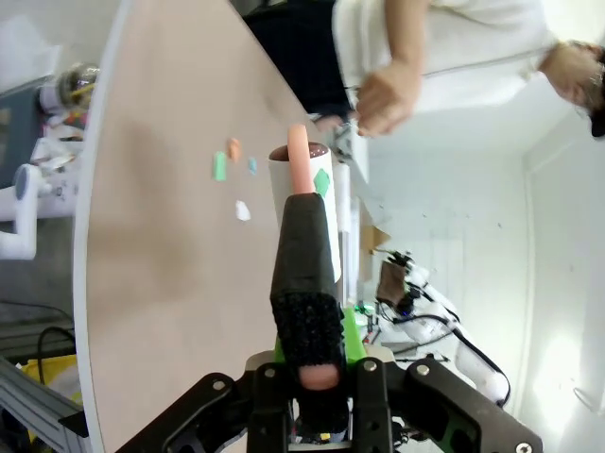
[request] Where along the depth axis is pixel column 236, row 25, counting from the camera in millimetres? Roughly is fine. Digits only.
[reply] 350
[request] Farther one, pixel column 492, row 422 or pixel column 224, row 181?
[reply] pixel column 224, row 181
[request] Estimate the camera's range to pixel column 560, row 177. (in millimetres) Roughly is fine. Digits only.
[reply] 2774
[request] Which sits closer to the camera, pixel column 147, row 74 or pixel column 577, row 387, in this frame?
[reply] pixel column 147, row 74
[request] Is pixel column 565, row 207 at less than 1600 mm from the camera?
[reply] no
